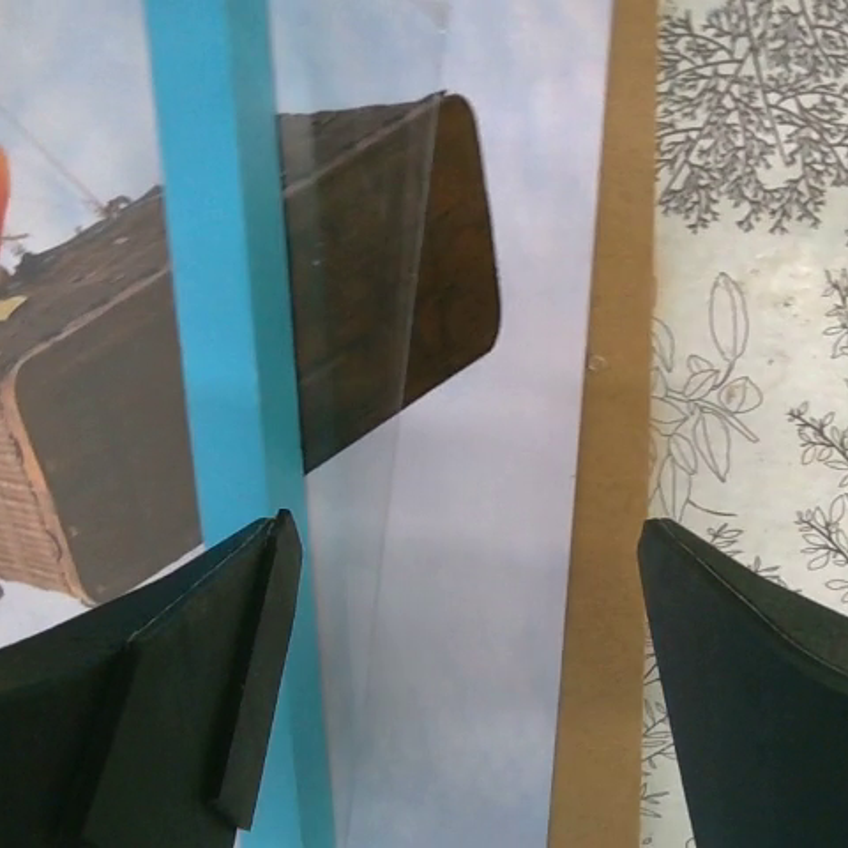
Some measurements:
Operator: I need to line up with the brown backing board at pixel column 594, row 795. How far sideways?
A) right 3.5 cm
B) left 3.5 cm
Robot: A
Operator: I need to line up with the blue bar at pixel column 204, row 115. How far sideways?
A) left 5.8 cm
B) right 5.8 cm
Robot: A
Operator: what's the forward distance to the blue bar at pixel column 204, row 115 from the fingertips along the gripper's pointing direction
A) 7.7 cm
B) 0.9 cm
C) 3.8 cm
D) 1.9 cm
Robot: A
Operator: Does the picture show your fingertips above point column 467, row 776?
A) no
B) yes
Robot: B
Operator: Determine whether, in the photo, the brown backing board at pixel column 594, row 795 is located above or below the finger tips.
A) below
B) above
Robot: A
